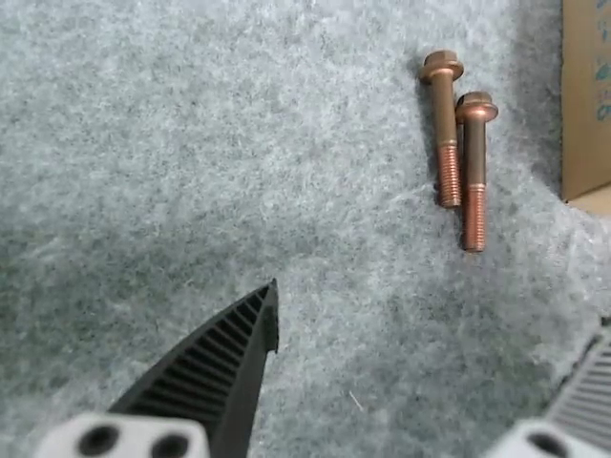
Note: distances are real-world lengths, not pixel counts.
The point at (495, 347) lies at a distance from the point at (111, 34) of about 8.3 inches.
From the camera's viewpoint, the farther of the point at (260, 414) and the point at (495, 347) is the point at (495, 347).
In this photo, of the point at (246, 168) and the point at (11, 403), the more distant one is the point at (246, 168).
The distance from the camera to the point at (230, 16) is 8.1 inches.
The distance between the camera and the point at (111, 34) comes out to 7.3 inches.
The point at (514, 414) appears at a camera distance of 7.0 inches.
